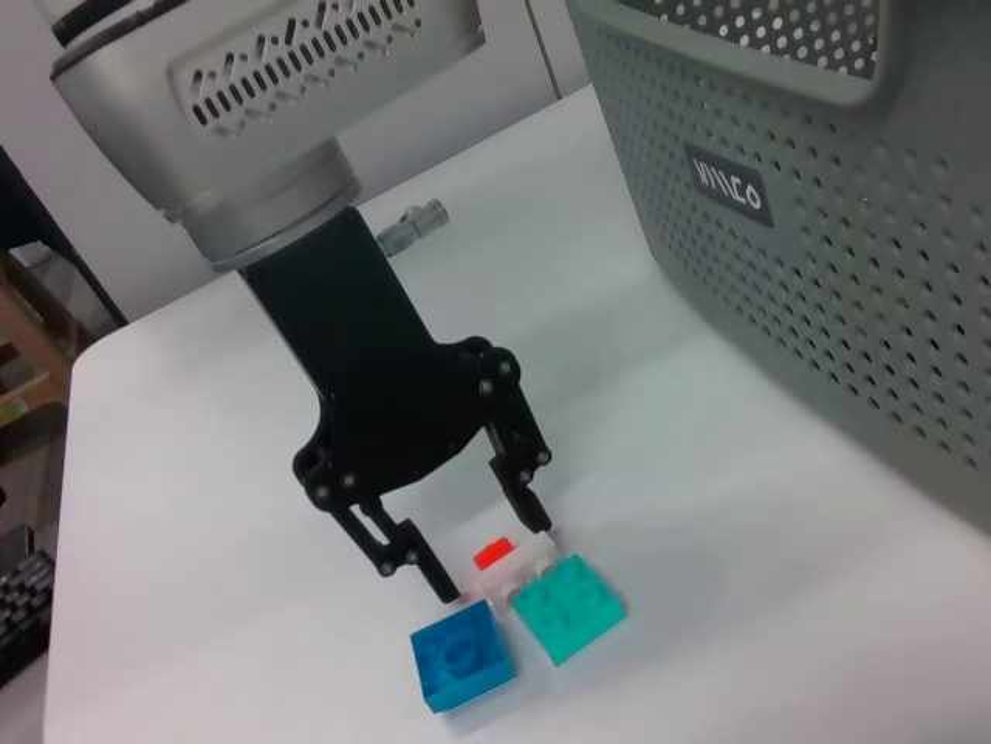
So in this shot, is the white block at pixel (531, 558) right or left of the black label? left
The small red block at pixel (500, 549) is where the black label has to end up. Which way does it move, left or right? left
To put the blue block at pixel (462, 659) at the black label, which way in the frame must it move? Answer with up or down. up
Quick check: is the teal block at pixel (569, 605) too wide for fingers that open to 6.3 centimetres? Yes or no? no
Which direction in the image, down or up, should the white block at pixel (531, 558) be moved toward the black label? up
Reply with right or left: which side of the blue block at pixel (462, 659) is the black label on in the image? right
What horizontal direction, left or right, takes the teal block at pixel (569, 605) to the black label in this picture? right
